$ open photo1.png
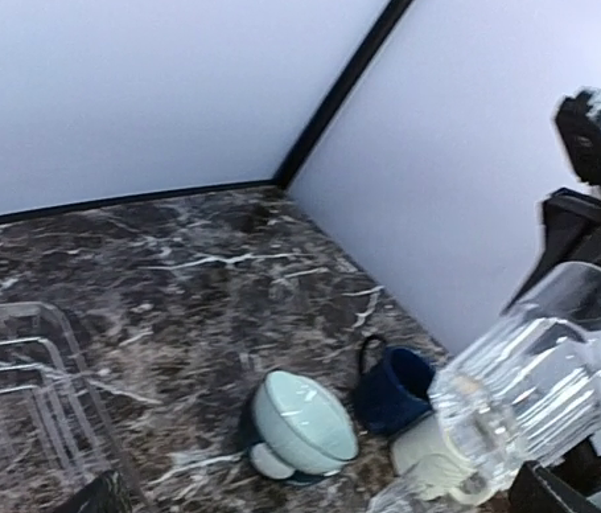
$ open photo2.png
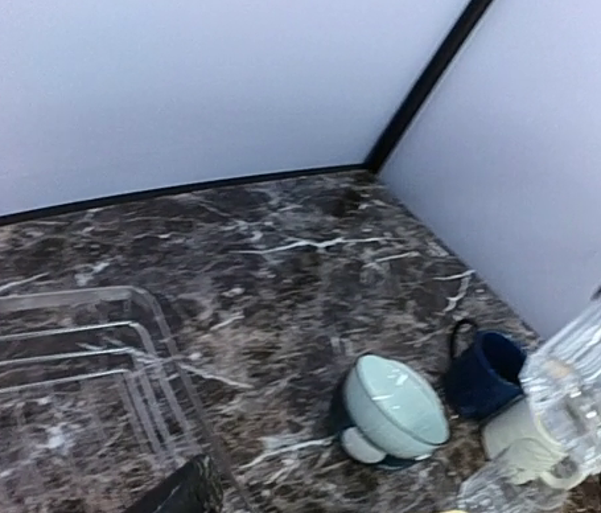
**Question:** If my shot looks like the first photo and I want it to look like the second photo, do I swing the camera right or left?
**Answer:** Left

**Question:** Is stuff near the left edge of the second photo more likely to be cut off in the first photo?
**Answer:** Yes

